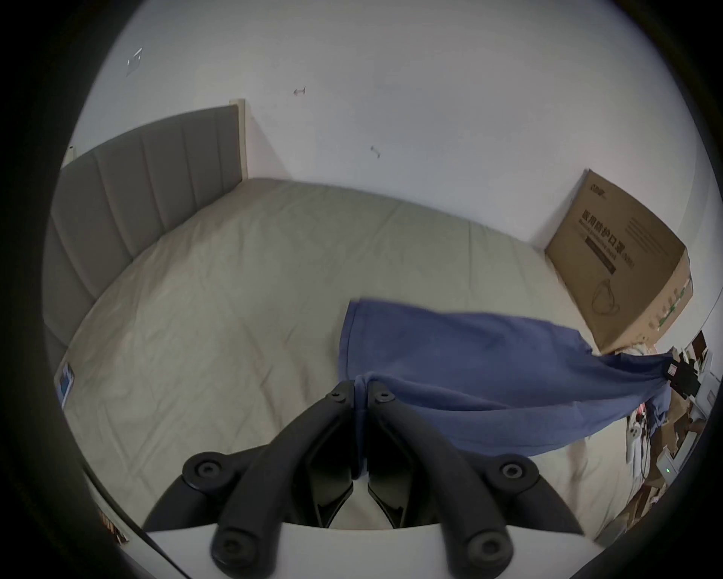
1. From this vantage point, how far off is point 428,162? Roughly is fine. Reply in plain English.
Its depth is about 699 mm.
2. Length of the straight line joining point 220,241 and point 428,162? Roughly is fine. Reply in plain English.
Just about 755 mm.
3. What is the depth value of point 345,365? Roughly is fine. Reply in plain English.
It's 296 mm away.
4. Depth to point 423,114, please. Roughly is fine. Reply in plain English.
Its depth is about 573 mm.
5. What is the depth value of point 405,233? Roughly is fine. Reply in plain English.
It's 596 mm away.
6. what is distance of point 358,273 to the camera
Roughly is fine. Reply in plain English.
Maybe 441 mm.
